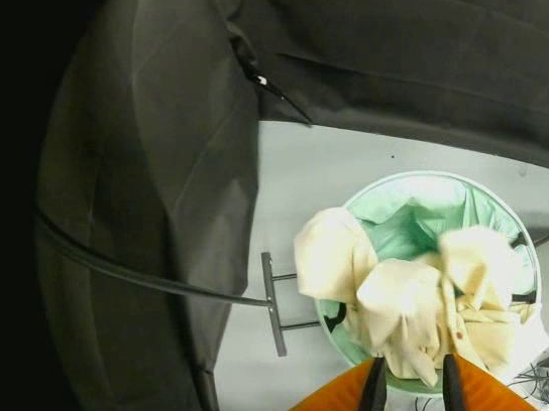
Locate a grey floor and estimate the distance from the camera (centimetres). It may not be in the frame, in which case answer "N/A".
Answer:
(337,172), 100.3cm
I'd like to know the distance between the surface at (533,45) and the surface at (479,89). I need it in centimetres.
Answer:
23.4
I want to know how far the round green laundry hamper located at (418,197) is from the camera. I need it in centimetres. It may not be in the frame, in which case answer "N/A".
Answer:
47.7
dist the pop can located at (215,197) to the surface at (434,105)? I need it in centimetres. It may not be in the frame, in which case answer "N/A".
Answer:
N/A
